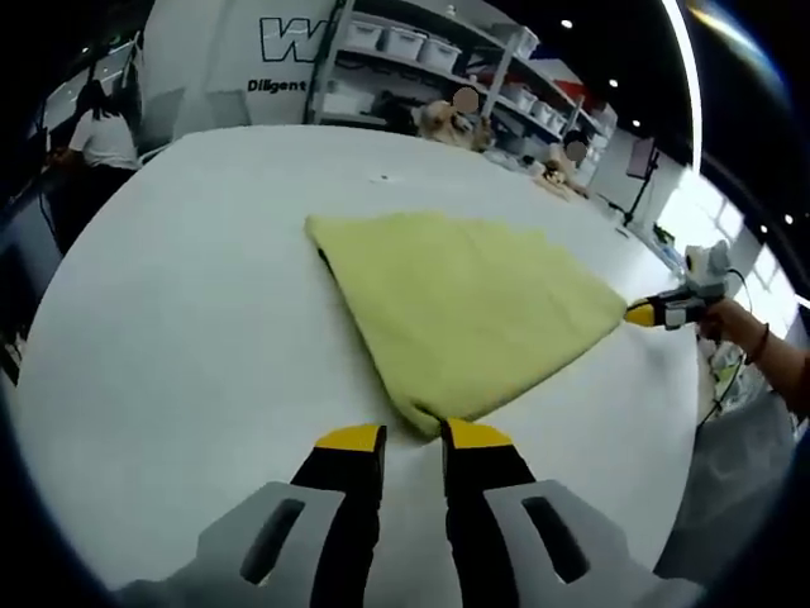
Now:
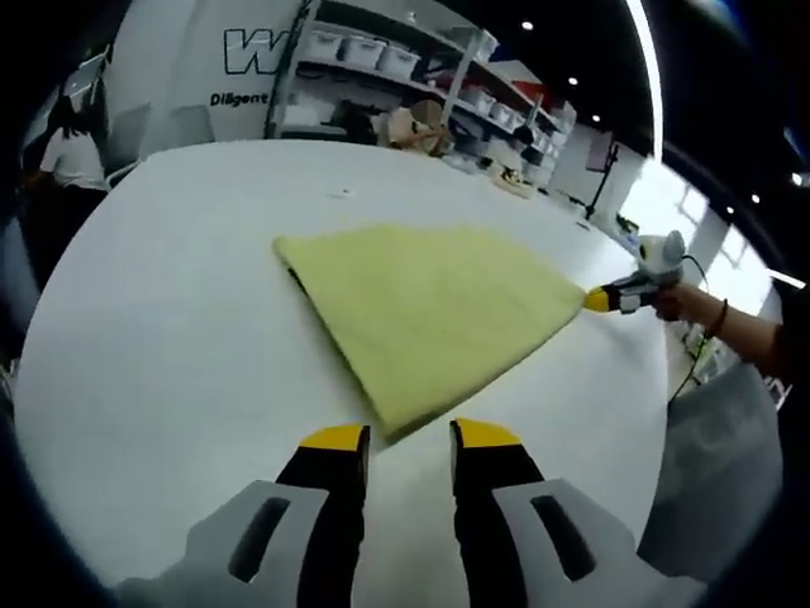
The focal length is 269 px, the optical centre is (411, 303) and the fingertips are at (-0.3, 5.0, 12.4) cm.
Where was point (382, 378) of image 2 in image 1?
[414, 379]
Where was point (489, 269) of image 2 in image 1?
[532, 269]
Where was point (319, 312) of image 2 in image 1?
[347, 299]
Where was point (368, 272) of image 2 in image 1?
[405, 261]
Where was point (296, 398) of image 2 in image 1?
[315, 393]
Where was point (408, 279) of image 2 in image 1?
[447, 272]
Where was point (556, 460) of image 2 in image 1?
[580, 478]
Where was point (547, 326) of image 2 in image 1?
[587, 335]
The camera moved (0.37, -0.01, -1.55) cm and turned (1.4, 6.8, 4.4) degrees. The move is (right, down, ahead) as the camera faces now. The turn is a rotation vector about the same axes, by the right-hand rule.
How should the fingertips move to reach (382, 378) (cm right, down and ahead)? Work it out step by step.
Match in image 1: (414, 379)
Lens distortion: small
With the camera's turn undone = (414, 379) rotated by (-1.4, -6.8, -4.4) degrees = (388, 387)
Shift in y = 387 - 378 = 9 px, too small to triangulate
Depth by eye ~ 16.2 cm
Right of the camera = (x - centre x) * depth / focal length = (382 - 411) * 16.2 / 269 = -1.7 cm
Down from the camera = (y - centre y) * depth / focal length = (378 - 303) * 16.2 / 269 = 4.5 cm
From the fingertips = (right, down, depth) - fingertips = (-1.7, 4.5, 16.2) - (-0.3, 5.0, 12.4) = (-1.4, -0.5, 3.8) cm
Is that point where the fingertips would close? no
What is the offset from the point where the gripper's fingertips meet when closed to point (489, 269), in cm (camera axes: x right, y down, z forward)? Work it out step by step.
Match in image 1: (532, 269)
Lens distortion: small
With the camera's turn undone = (532, 269) rotated by (-1.4, -6.8, -4.4) degrees = (493, 269)
Shift in x = 493 - 489 = 4 px, too small to triangulate
Depth by eye ~ 32.7 cm
Right of the camera ~ 9.8 cm
Down from the camera ~ -4.4 cm
From the fingertips = (right, down, depth) - fingertips = (9.8, -4.4, 32.7) - (-0.3, 5.0, 12.4) = (10.1, -9.4, 20.3) cm
Is that point where the fingertips would close? no
